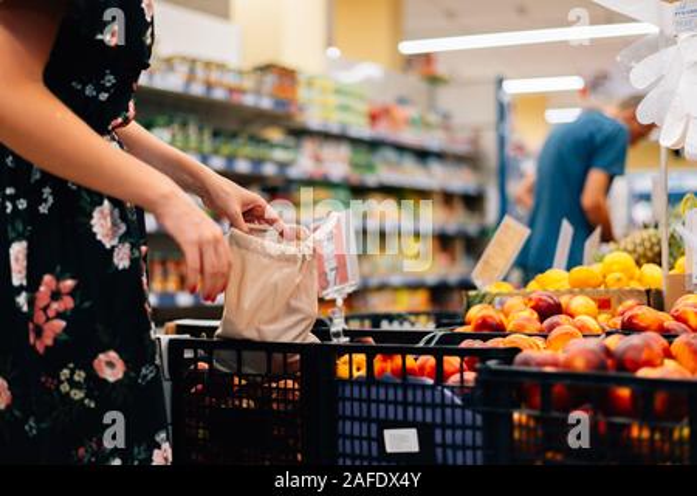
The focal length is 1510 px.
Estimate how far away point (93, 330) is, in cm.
220.5
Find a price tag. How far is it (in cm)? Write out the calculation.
Pixel: (336, 256)
Edge pixels: (335, 213), (336, 298)
Size in pixels = √((336 − 335)² + (298 − 213)²) = 85 px
Physical size ≈ 16.4 cm
Depth = focal length × physical size ÷ size in pixels = 1510 × 16.4 ÷ 85 = 291.3 cm
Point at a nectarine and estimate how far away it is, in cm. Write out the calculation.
Pixel: (584, 357)
Edge pixels: (561, 357), (607, 357)
Size in pixels = 607 − 561 = 46 px
Physical size ≈ 6.6 cm
Depth = focal length × physical size ÷ size in pixels = 1510 × 6.6 ÷ 46 = 216.7 cm
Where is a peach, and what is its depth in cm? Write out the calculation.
Pixel: (643, 320)
Edge pixels: (621, 318), (665, 320)
Size in pixels = √((665 − 621)² + (320 − 318)²) = 44 px
Physical size ≈ 7.7 cm
Depth = focal length × physical size ÷ size in pixels = 1510 × 7.7 ÷ 44 = 264.2 cm
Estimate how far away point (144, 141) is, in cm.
257.7
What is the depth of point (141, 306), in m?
2.25
